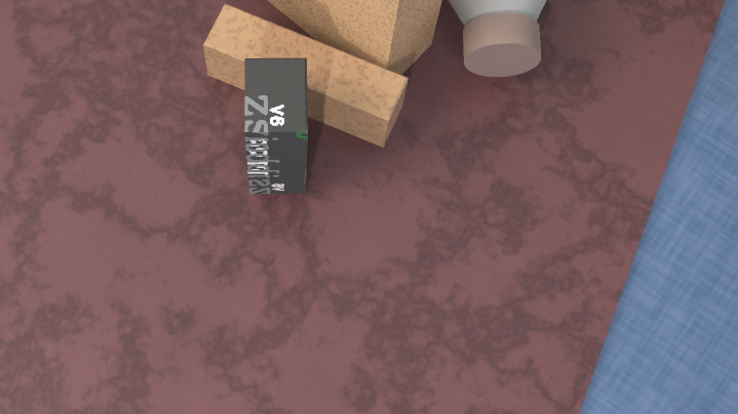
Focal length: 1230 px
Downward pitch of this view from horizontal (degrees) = 70
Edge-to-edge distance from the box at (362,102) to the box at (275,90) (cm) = 0.5
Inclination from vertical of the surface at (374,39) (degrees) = 0
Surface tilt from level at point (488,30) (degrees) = 30
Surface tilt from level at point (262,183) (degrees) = 90
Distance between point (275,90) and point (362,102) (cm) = 5.1
